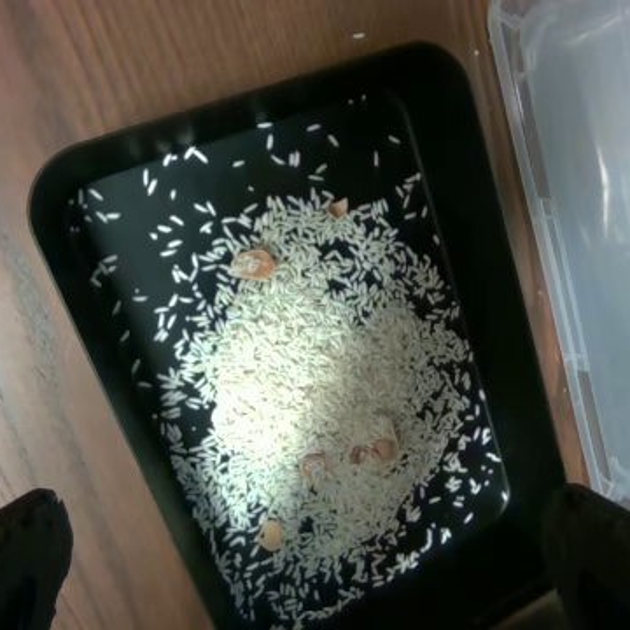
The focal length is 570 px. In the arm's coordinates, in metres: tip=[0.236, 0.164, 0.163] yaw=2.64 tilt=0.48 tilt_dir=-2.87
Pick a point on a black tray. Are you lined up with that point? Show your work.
Black tray: pixel (469, 580)
Going straight down, the gripper lands at: (167, 342)
Gap right in the picture: about 0.165 m
Gap up in the picture: about -0.143 m
Picture right, in the arm's axes = (cos(yaw), sin(yaw)) = (cos(2.64), sin(2.64)) = (-0.877, 0.481)
Picture up, in the arm's axes = (-sin(yaw), cos(yaw)) = (-0.481, -0.877)
Move = gap right * picture right + gap up * picture up = 0.165 * (-0.877, 0.481) + (-0.143) * (-0.481, -0.877) = (-0.076, 0.205) m
Goal = tip + move = (0.236, 0.164) + (-0.076, 0.205) = (0.160, 0.369) m
Length of the move = sqrt((-0.076)^2 + 0.205^2) = 0.219 m
Lined up (within 0.02 m)? 0.219 >= 0.02, so no
